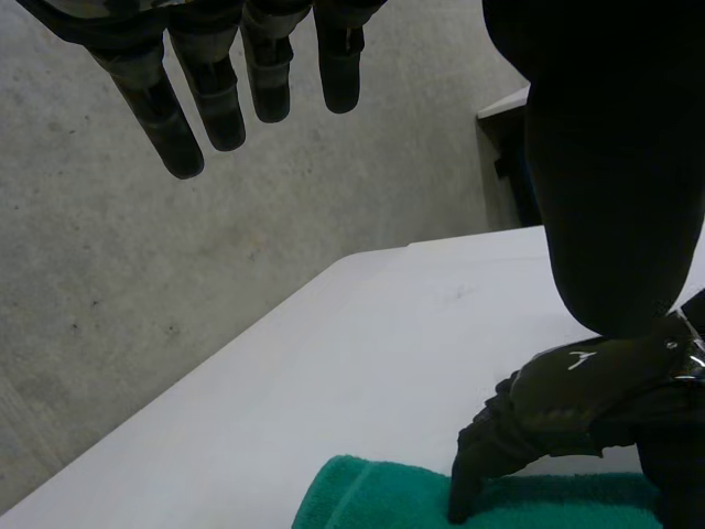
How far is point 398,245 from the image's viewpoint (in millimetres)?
1193

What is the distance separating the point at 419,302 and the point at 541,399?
385 millimetres

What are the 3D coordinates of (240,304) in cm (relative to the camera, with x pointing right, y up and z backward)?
(-20.4, -6.6, -78.2)

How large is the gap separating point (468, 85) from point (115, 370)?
5.053ft

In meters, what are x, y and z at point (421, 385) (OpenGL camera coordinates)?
(0.069, -0.118, -0.437)

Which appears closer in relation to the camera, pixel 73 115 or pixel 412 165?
pixel 73 115

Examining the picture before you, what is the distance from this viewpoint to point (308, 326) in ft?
2.25

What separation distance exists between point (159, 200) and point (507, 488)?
0.62 m

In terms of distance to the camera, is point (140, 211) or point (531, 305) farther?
point (140, 211)

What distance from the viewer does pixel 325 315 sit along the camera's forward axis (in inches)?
27.48

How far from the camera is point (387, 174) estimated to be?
1.17m

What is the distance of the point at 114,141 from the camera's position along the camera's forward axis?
63.2 centimetres

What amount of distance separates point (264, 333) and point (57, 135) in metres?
0.41

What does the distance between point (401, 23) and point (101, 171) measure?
1031mm

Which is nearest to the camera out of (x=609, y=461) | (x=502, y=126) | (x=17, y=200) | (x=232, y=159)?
(x=609, y=461)

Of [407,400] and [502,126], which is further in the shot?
[502,126]

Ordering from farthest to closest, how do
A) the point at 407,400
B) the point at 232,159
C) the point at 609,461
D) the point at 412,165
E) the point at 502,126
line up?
the point at 502,126, the point at 412,165, the point at 232,159, the point at 407,400, the point at 609,461

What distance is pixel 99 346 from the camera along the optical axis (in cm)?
59.8

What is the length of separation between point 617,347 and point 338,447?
25.6 centimetres

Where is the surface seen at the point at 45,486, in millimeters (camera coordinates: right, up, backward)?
(-375, -266, -523)

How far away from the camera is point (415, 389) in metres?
0.43

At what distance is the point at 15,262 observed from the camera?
53.2cm

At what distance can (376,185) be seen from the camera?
112.9 cm
